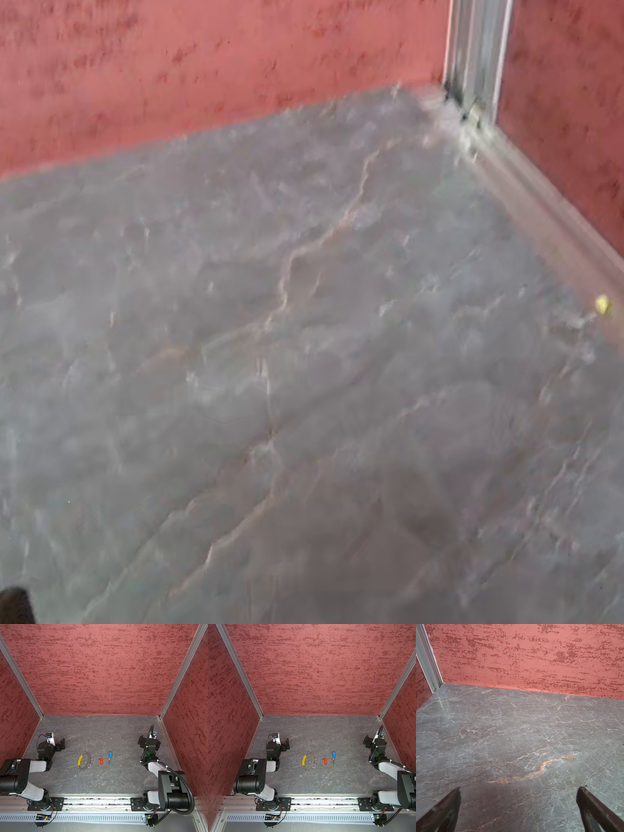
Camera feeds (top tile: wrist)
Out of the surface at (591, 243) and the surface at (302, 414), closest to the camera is the surface at (302, 414).
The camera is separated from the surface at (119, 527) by 10.1 in.
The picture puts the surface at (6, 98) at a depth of 16.0 in.
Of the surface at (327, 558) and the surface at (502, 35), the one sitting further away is the surface at (502, 35).
